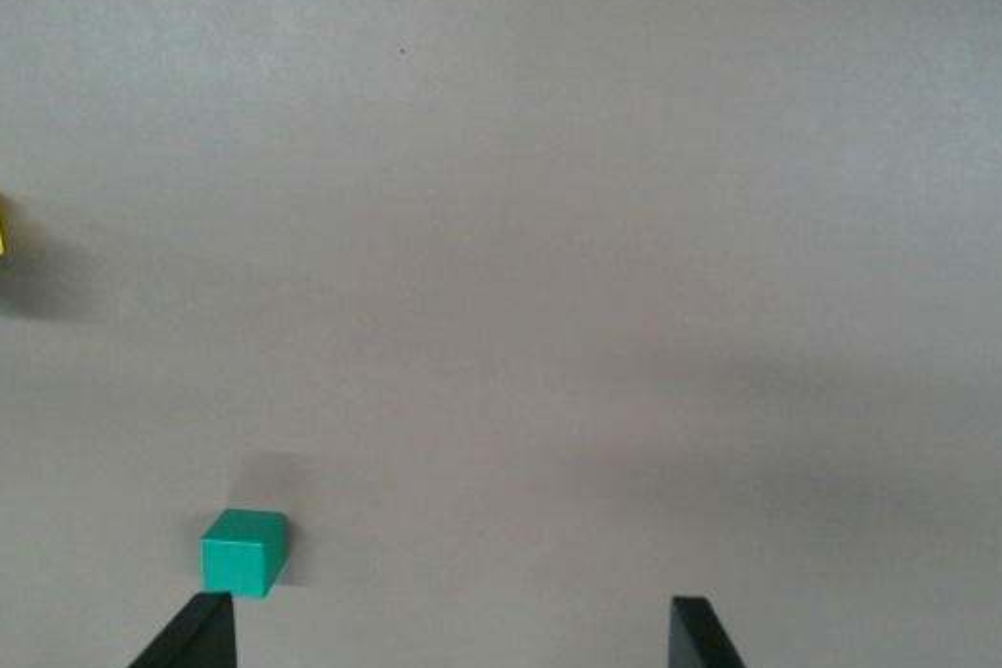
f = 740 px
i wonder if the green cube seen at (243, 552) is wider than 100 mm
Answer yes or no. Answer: No.
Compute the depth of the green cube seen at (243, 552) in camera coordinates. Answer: Approximately 56.2 cm.
